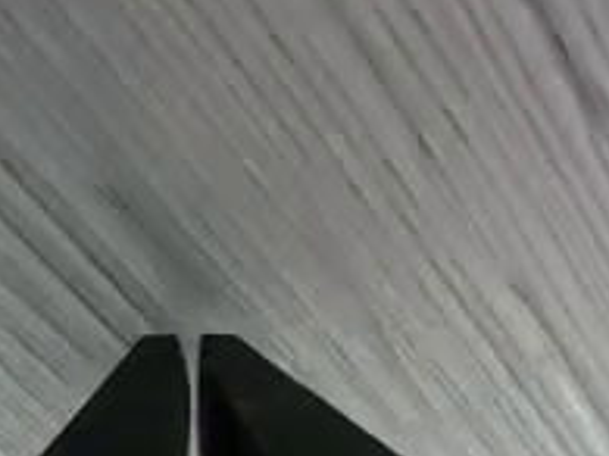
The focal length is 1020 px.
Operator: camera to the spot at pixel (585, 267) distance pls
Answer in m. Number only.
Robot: 0.121
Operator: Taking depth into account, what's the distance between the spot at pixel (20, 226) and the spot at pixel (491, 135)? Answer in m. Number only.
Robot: 0.049
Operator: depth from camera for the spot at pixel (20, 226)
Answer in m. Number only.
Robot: 0.099
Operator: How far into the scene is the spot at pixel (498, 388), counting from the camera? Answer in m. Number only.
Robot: 0.128
